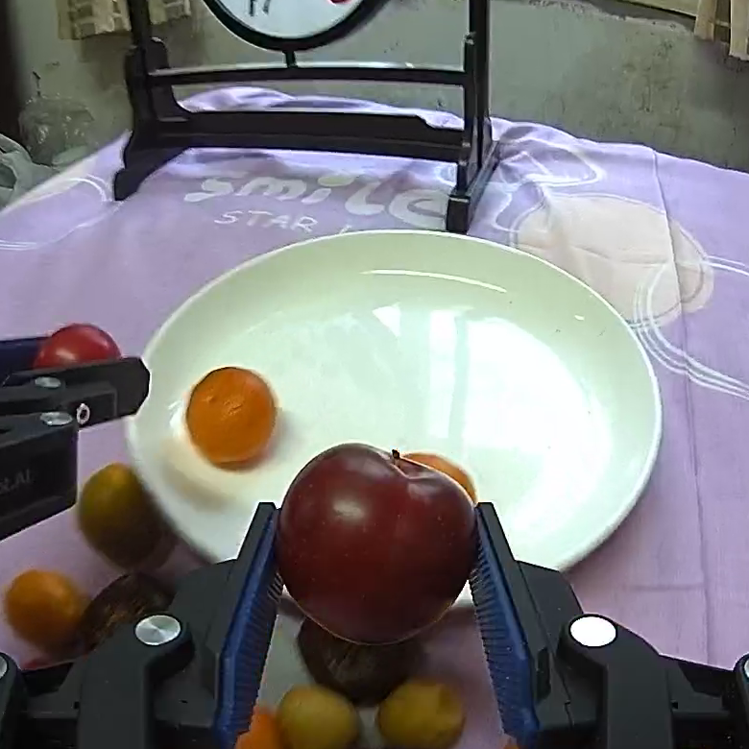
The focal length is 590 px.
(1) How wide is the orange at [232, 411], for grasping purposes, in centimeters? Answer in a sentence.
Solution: The span of the orange at [232, 411] from edge to edge is 4.1 centimeters.
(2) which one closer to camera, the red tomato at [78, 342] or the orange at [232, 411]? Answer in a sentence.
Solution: Weighing the red tomato at [78, 342] against the orange at [232, 411] for camera distance, the nearer is the red tomato.
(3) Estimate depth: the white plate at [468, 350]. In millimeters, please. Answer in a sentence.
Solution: The white plate at [468, 350] lies at roughly 327 millimeters from the camera.
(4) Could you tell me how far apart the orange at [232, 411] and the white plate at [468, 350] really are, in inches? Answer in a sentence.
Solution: The real-world distance between the orange at [232, 411] and the white plate at [468, 350] is approximately 5.4 inches.
